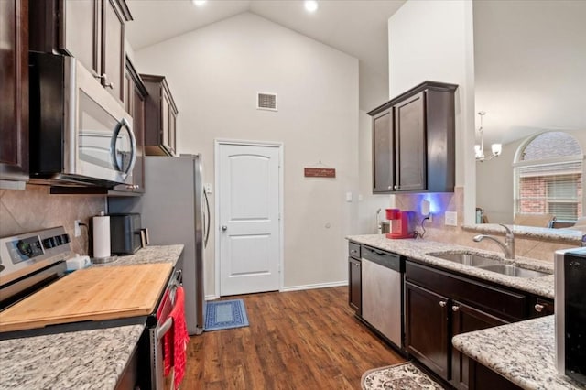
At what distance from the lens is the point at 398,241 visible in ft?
9.38

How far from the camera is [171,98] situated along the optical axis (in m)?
3.32

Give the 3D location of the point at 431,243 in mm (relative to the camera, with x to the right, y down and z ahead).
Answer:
(1307, 461, 2678)

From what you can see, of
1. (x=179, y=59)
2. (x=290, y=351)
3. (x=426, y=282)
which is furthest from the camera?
(x=179, y=59)

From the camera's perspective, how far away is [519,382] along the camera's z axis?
26.7 inches

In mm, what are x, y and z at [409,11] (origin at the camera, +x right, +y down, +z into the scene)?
(1307, -2056, 3184)

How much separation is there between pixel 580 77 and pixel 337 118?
3.25 m

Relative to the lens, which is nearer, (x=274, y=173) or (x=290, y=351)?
(x=290, y=351)

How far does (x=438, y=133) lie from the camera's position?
2535 millimetres

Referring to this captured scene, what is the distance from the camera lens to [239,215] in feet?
13.0

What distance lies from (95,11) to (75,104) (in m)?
0.71

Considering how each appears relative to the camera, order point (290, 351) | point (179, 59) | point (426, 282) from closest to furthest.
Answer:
point (426, 282) → point (290, 351) → point (179, 59)

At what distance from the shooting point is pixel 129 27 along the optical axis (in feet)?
10.2

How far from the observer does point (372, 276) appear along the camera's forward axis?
109 inches

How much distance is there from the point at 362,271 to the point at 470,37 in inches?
93.5

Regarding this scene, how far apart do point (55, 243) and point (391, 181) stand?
2.76 metres

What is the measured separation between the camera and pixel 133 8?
2.86 metres

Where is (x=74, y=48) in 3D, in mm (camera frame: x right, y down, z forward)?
(-872, -587, 1135)

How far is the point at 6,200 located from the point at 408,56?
12.0ft

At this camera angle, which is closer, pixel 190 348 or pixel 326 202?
pixel 190 348

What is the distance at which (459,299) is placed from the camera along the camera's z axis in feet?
5.99

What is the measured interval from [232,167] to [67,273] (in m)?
2.46

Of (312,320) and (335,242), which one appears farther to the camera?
(335,242)
